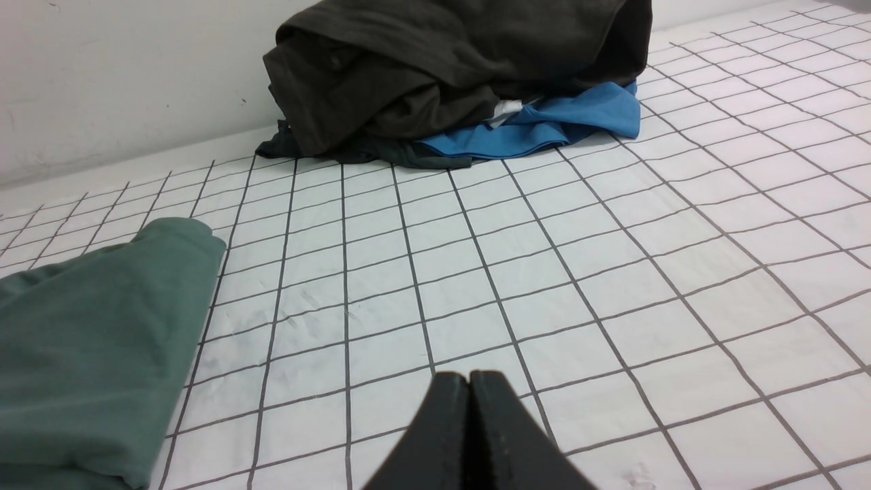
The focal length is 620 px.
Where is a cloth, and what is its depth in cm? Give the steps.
Location: (554, 121)
Edges: (421, 142), (639, 107)
Span in the image = sqrt((639 - 421)^2 + (142 - 107)^2) = 221 px
Physical span ≈ 19.6 cm
Depth = focal length * physical span / span in the image = 620 * 19.6 / 221 = 55.0 cm
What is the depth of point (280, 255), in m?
0.48
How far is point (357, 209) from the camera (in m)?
0.52
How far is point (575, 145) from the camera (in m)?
0.53
